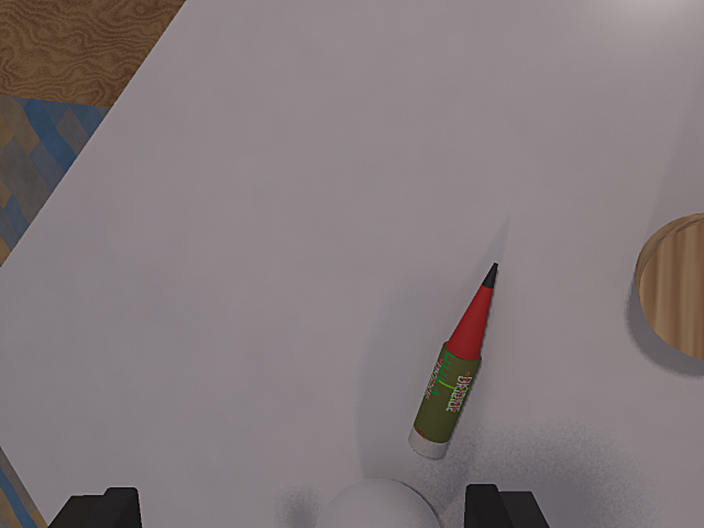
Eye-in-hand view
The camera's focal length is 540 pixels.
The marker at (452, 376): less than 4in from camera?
Nope
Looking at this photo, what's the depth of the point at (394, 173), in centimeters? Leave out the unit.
23.0
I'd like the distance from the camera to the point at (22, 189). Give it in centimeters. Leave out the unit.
127.9
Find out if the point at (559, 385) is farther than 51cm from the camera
Nope
